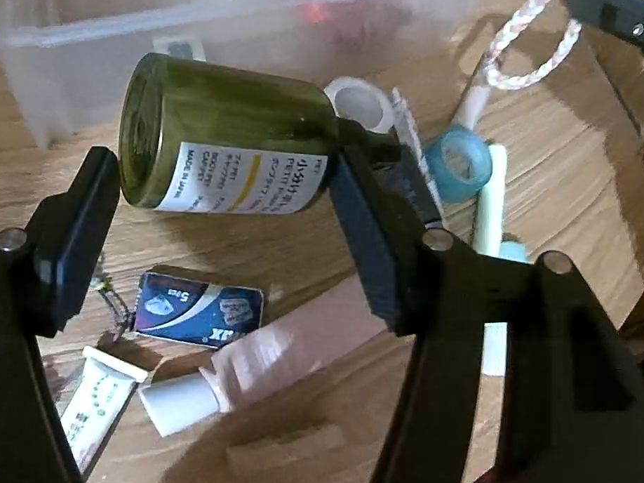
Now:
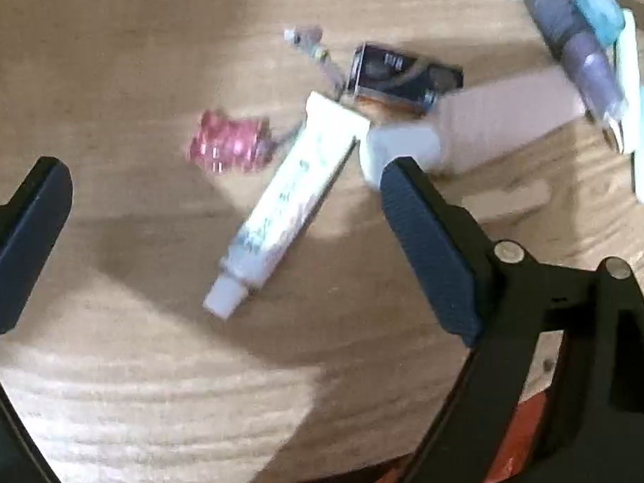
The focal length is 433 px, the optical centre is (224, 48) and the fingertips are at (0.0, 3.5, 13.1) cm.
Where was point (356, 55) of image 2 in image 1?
[140, 285]
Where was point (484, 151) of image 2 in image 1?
[272, 386]
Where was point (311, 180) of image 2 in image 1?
[90, 429]
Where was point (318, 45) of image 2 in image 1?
[98, 276]
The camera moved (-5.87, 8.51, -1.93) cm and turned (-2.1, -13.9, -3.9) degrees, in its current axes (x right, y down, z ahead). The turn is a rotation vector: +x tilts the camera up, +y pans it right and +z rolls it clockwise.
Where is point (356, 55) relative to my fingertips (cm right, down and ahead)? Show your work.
Match in image 1: (140, 285)
Lens distortion: too large to triangulate
Depth ≈ 18.1 cm
Right of the camera ≈ 5.7 cm
Down from the camera ≈ 0.3 cm
From the fingertips = (right, down, depth) - fingertips = (5.7, 0.3, 18.1) - (0.0, 3.5, 13.1) = (5.7, -3.2, 5.0) cm
Would the fingertips close on that exact spot? no
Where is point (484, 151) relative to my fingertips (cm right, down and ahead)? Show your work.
Match in image 1: (272, 386)
Lens distortion: too large to triangulate
Depth ≈ 14.5 cm
Right of the camera ≈ 10.3 cm
Down from the camera ≈ 4.1 cm
From the fingertips = (right, down, depth) - fingertips = (10.3, 4.1, 14.5) - (0.0, 3.5, 13.1) = (10.3, 0.6, 1.4) cm
Would the fingertips close on that exact spot? no
